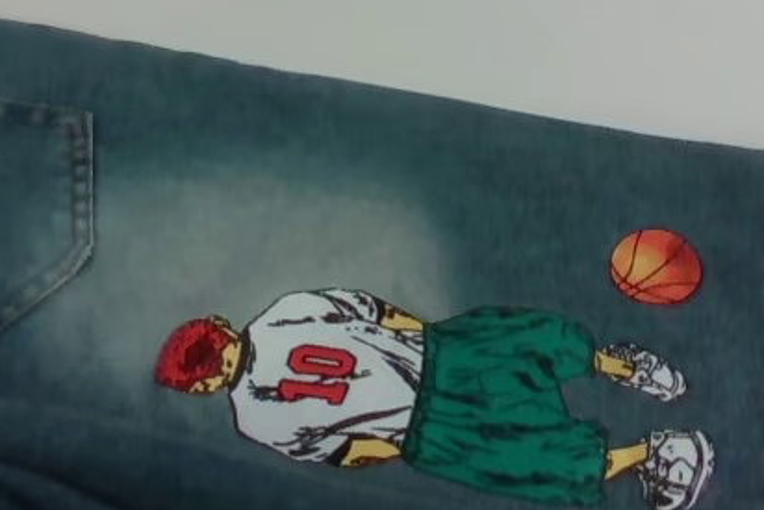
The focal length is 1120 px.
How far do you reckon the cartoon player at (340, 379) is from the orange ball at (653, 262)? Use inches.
That's roughly 4.1 in.
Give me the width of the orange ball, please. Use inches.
Close to 1.1 in.
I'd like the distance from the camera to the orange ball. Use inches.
Around 13.8 in.
